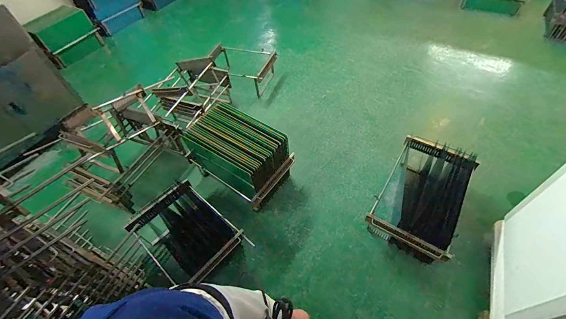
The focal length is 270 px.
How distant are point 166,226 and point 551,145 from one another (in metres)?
2.910

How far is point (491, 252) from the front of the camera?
148.2cm

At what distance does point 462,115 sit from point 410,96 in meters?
0.470

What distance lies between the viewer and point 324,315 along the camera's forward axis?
1415mm

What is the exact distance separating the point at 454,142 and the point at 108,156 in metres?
2.507

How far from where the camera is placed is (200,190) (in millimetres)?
2058

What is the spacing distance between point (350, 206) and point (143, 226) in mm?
1319

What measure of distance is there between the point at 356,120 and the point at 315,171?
681mm

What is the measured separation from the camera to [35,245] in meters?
0.850

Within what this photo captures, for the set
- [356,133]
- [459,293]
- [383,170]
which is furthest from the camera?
[356,133]

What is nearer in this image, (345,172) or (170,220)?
(170,220)

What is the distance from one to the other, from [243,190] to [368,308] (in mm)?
1094

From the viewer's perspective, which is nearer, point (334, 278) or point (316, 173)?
point (334, 278)

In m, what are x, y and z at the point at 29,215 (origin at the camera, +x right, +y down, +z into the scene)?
(-0.760, 0.167, 0.816)

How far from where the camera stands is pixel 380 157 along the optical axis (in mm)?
2100

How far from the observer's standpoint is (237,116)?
1.795 m

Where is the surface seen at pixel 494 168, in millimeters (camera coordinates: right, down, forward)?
(1581, 66, 2032)

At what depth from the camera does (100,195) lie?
1.636 metres

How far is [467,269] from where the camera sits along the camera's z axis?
153.2 cm

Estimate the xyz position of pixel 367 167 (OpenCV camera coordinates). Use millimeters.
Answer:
(631, 58, 2040)

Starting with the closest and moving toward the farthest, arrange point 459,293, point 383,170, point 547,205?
point 547,205
point 459,293
point 383,170

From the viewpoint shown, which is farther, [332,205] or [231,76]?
[231,76]

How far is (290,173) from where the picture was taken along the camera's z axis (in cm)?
199.1
